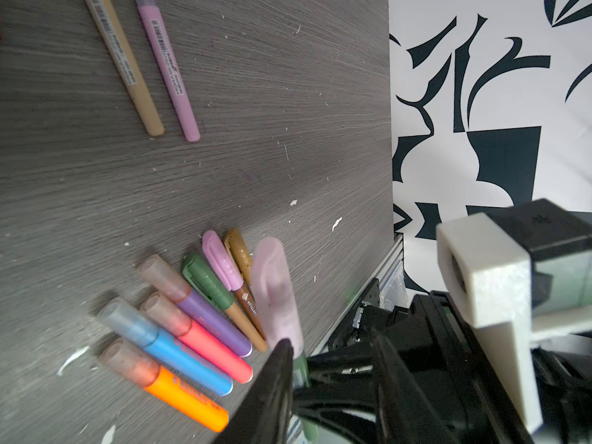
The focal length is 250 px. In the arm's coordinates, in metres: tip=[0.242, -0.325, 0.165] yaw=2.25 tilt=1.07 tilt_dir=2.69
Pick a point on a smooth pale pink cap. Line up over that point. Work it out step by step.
Smooth pale pink cap: at (222, 264)
Going straight down, the gripper lands at: (143, 282)
Gap right in the picture ≈ 0.055 m
Gap up in the picture ≈ 0.000 m
Picture right, in the arm's axes = (cos(yaw), sin(yaw)) = (cos(2.25), sin(2.25)) = (-0.628, 0.778)
Picture up, in the arm's axes = (-sin(yaw), cos(yaw)) = (-0.778, -0.628)
Move = gap right × picture right + gap up × picture up = 0.055 × (-0.628, 0.778) + 0.000 × (-0.778, -0.628) = (-0.035, 0.043) m
Target = tip + move = (0.242, -0.325) + (-0.035, 0.043) = (0.207, -0.282) m
Distance to move = √((-0.035)² + 0.043²) = 0.055 m
Lined up before the move (within 0.02 m)? 0.055 ≥ 0.02, so no
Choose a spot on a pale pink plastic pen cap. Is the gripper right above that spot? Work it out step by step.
Pale pink plastic pen cap: at (155, 270)
Going straight down, the gripper lands at: (143, 282)
Gap right in the picture ≈ 0.004 m
Gap up in the picture ≈ 0.008 m
Picture right, in the arm's axes = (cos(yaw), sin(yaw)) = (cos(2.25), sin(2.25)) = (-0.628, 0.778)
Picture up, in the arm's axes = (-sin(yaw), cos(yaw)) = (-0.778, -0.628)
Move = gap right × picture right + gap up × picture up = 0.004 × (-0.628, 0.778) + 0.008 × (-0.778, -0.628) = (-0.009, -0.002) m
Target = tip + move = (0.242, -0.325) + (-0.009, -0.002) = (0.233, -0.327) m
Distance to move = √((-0.009)² + (-0.002)²) = 0.009 m
Lined up (within 0.02 m)? 0.009 < 0.02, so yes
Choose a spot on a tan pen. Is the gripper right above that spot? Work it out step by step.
Tan pen: at (126, 54)
Going straight down, the gripper lands at: (143, 282)
Gap right in the picture ≈ -0.004 m
Gap up in the picture ≈ 0.137 m
Picture right, in the arm's axes = (cos(yaw), sin(yaw)) = (cos(2.25), sin(2.25)) = (-0.628, 0.778)
Picture up, in the arm's axes = (-sin(yaw), cos(yaw)) = (-0.778, -0.628)
Move = gap right × picture right + gap up × picture up = -0.004 × (-0.628, 0.778) + 0.137 × (-0.778, -0.628) = (-0.104, -0.089) m
Target = tip + move = (0.242, -0.325) + (-0.104, -0.089) = (0.138, -0.414) m
Distance to move = √((-0.104)² + (-0.089)²) = 0.137 m
Lined up (within 0.02 m)? 0.137 ≥ 0.02, so no
